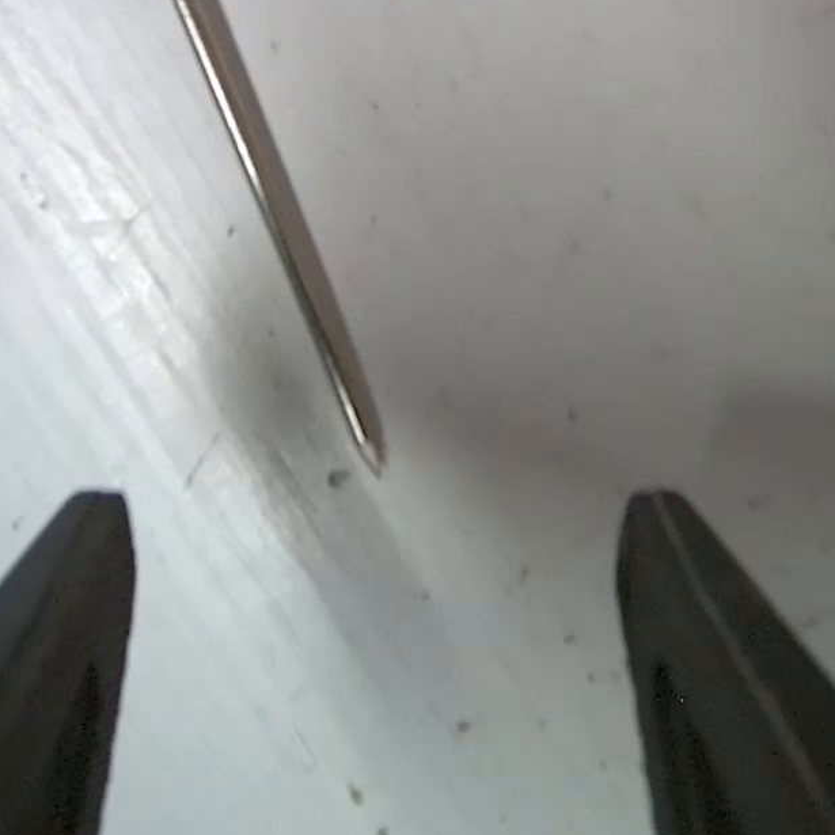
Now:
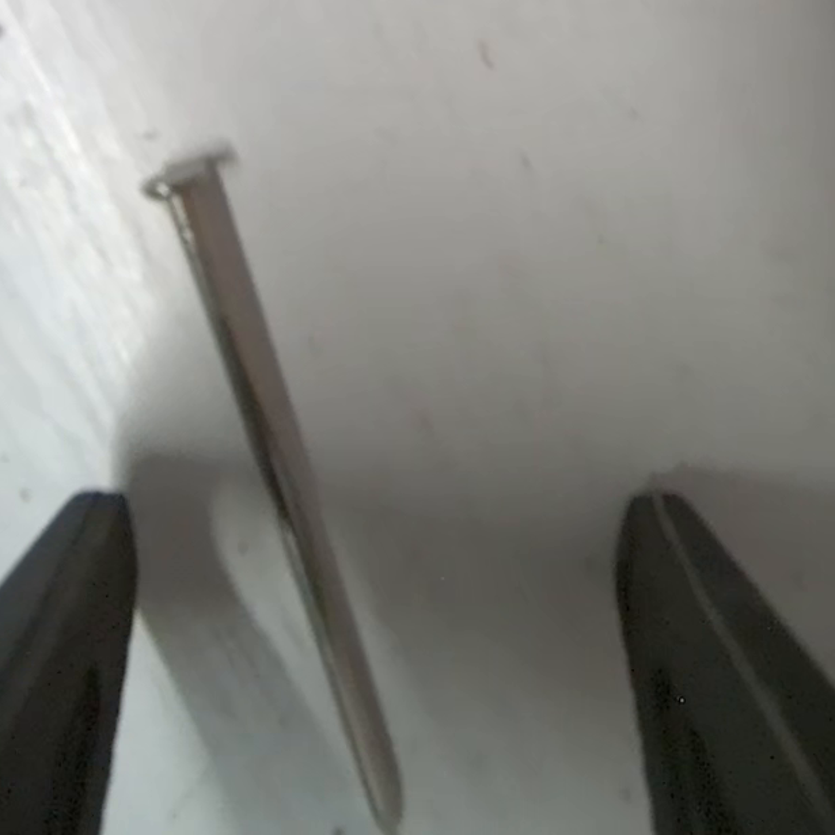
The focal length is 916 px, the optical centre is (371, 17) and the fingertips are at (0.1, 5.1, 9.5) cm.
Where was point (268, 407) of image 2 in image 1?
[234, 88]
